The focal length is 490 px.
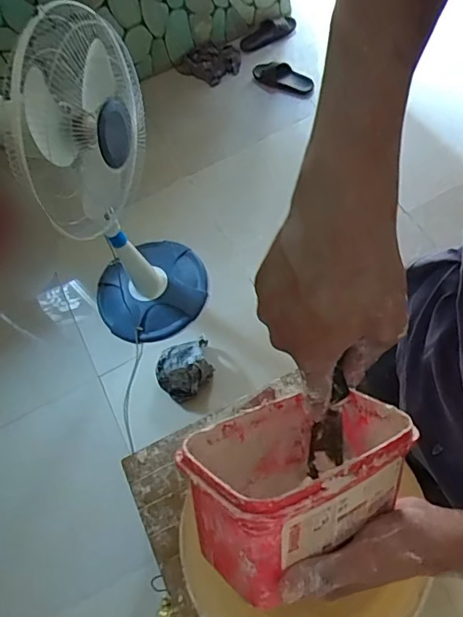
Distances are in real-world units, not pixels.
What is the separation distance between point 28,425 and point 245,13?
6.310 ft

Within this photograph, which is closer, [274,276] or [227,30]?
[274,276]

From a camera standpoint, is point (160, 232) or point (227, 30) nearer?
point (160, 232)

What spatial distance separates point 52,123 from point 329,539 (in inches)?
33.93

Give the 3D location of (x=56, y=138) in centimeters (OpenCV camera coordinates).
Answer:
(-31.1, -30.1, 93.3)

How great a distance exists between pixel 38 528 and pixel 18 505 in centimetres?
9.5

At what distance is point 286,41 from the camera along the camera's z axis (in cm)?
229.6

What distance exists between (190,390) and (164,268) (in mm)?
487

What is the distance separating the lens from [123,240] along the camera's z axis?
148.3 centimetres

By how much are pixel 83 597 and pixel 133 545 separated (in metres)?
0.18

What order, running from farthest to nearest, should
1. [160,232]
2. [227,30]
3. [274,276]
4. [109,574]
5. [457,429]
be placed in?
[227,30]
[160,232]
[109,574]
[457,429]
[274,276]

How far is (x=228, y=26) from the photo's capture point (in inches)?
88.64

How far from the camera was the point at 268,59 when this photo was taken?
2266 millimetres

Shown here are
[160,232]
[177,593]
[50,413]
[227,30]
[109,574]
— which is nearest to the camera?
[177,593]

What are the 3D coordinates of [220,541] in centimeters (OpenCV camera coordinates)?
(-0.6, 14.8, 29.8)

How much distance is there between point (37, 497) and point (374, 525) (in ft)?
4.56

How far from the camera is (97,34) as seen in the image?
3.161ft

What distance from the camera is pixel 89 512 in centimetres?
143.1

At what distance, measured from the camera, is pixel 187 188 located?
1.89 metres

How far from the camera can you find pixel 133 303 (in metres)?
1.71

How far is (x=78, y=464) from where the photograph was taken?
4.879ft

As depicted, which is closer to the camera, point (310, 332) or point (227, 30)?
point (310, 332)

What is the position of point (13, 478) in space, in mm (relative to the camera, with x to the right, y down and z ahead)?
(-645, 514, 1471)
